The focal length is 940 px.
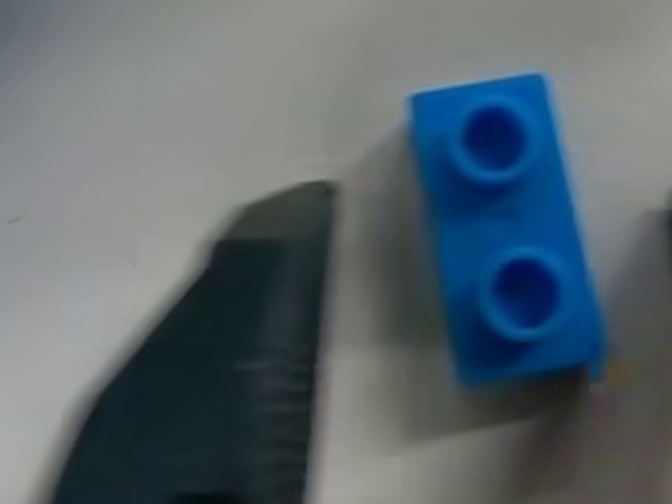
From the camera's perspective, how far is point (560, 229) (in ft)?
0.316

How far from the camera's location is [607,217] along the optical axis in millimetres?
102

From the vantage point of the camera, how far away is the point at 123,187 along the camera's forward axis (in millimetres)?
111

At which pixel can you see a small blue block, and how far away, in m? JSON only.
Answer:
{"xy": [503, 229], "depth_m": 0.097}

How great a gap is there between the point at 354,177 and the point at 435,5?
23 mm

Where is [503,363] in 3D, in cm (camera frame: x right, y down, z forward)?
(1.7, 1.1, 9.6)

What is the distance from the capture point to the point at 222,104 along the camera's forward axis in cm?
11.1

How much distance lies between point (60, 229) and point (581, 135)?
6.1 centimetres

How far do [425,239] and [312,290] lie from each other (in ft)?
0.078

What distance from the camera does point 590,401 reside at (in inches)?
3.96

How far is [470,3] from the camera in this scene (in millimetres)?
109

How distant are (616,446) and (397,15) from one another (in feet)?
0.182

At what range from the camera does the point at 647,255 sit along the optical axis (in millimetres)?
102

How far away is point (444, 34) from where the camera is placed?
0.109 meters

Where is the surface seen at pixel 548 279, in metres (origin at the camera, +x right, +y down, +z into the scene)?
(0.022, 0.003, 0.095)
